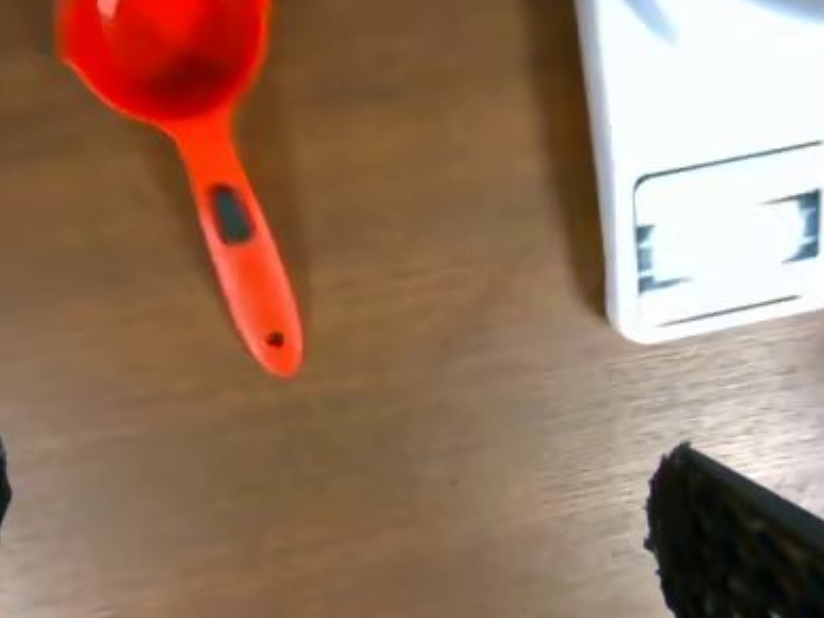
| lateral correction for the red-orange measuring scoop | Left |
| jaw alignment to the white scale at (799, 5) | 5.0 in to the right / 1.8 in up |
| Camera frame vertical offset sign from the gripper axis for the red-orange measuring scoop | Up |
